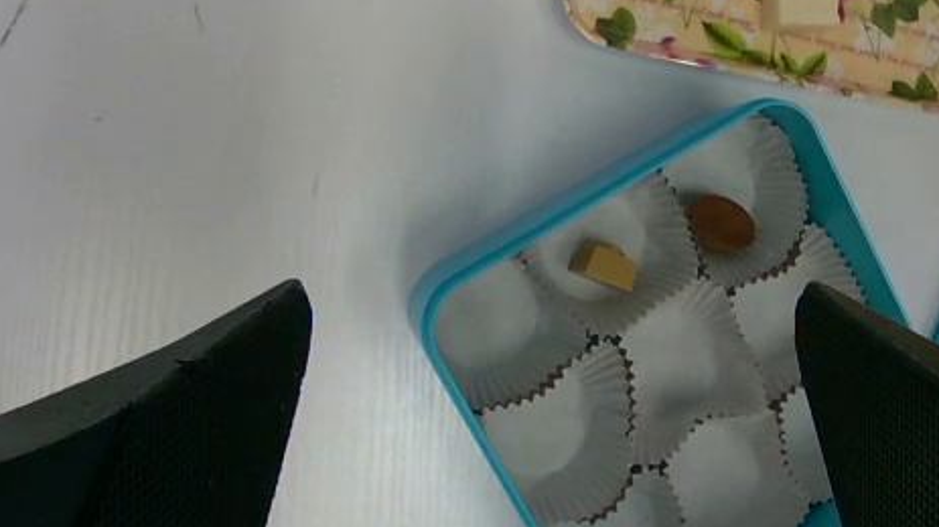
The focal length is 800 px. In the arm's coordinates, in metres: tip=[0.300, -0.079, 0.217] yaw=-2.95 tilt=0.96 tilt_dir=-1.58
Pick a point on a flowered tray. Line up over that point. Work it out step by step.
Flowered tray: at (917, 41)
Going straight down, the gripper lands at: (440, 278)
Offset right in the picture ≈ 0.248 m
Offset up in the picture ≈ 0.117 m
Picture right, in the arm's axes = (cos(yaw), sin(yaw)) = (cos(-2.95), sin(-2.95)) = (-0.982, -0.190)
Picture up, in the arm's axes = (-sin(yaw), cos(yaw)) = (0.190, -0.982)
Move = offset right × picture right + offset up × picture up = 0.248 × (-0.982, -0.190) + 0.117 × (0.190, -0.982) = (-0.221, -0.162) m
Goal = tip + move = (0.300, -0.079) + (-0.221, -0.162) = (0.079, -0.241) m
Length of the move = √((-0.221)² + (-0.162)²) = 0.274 m
Lined up already (within 0.02 m)? 0.274 ≥ 0.02, so no
